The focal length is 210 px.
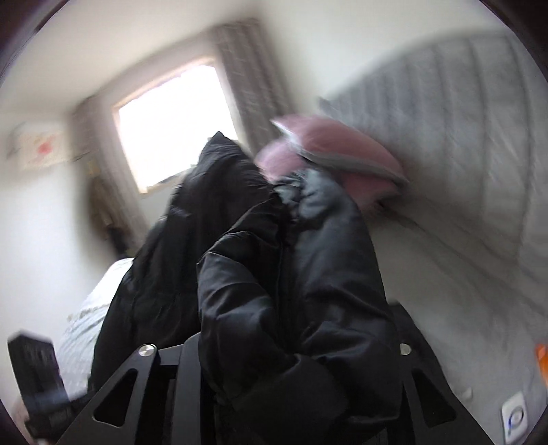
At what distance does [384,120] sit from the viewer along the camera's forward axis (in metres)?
0.59

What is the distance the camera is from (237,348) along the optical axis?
7.4 centimetres

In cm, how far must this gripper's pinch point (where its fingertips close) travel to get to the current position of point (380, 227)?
68.5

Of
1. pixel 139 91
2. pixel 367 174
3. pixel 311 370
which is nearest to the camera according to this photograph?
pixel 311 370

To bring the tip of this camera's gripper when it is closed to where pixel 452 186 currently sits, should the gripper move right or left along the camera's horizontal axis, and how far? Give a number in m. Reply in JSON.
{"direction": "right", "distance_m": 0.465}

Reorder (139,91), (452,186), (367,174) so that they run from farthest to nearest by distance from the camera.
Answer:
1. (139,91)
2. (367,174)
3. (452,186)

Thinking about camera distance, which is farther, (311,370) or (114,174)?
(114,174)

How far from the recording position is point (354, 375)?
6.6 centimetres

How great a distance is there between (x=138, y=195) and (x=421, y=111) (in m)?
2.72

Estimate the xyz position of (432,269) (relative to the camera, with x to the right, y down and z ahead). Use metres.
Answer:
(0.414, 0.078, 0.442)

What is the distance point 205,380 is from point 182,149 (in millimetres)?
2624

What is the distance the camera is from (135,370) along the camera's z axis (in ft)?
0.22

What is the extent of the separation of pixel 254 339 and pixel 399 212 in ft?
2.55

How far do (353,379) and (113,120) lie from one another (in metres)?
3.00

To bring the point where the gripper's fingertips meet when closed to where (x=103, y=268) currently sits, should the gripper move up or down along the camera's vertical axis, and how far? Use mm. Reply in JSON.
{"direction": "down", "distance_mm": 274}

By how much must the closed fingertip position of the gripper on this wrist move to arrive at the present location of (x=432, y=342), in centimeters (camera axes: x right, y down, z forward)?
(30.6, 16.2, 16.0)

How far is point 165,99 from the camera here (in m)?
1.88

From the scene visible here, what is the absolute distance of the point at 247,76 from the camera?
5.927 feet

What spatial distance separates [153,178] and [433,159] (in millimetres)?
2671

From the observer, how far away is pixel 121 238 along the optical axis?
199.7 cm

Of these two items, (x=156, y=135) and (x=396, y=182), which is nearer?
(x=396, y=182)

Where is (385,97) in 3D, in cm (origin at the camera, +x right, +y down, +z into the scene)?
(37.6, -48.6, 52.2)

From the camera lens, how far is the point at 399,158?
1.960 feet

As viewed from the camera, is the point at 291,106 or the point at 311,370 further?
the point at 291,106

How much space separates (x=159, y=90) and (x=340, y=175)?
256.6 cm

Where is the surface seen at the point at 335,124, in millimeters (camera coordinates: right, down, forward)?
(190, -366, 576)

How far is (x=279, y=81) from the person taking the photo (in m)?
1.89
